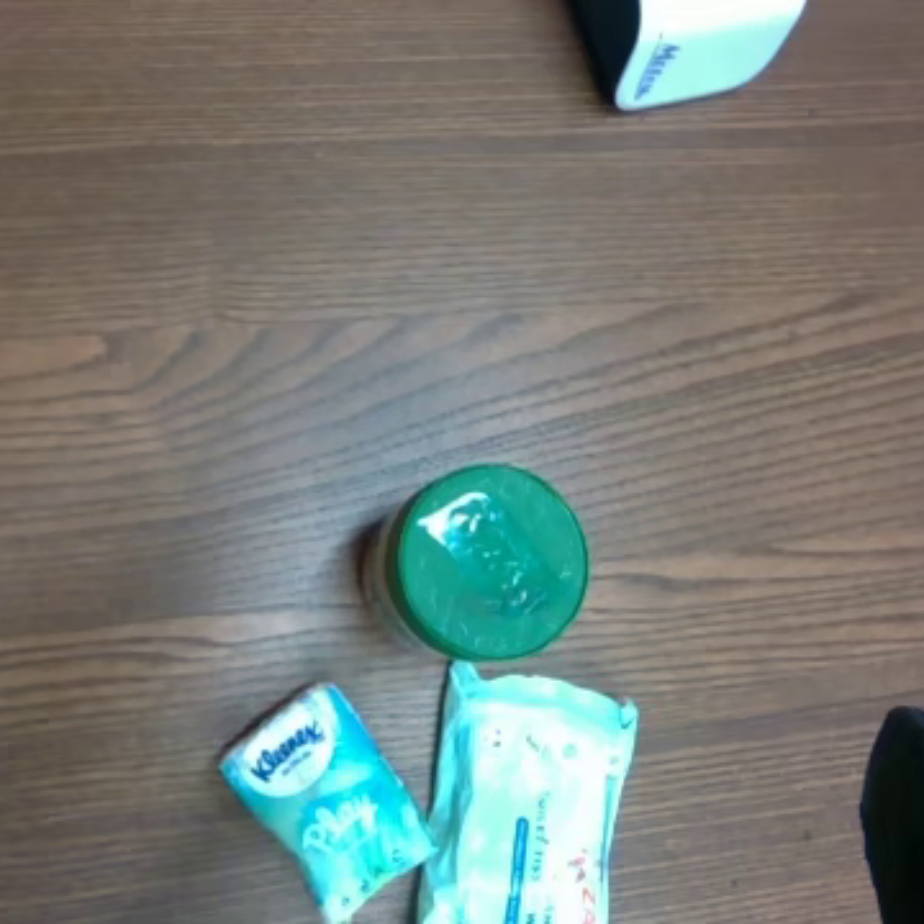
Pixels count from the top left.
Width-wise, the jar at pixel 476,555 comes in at 6.8 cm.
